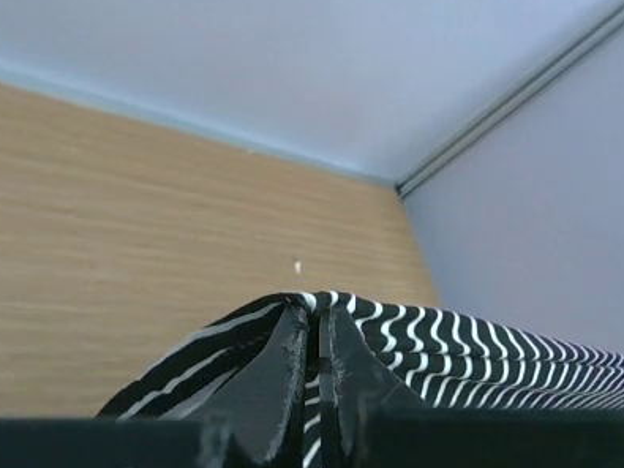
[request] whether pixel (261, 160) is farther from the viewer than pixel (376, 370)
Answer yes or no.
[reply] yes
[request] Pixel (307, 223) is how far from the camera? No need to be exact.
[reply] 92 cm
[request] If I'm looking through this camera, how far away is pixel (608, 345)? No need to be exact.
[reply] 86 cm
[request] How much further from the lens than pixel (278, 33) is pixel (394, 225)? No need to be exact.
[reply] 28 cm
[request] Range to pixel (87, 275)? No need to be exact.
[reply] 64 cm
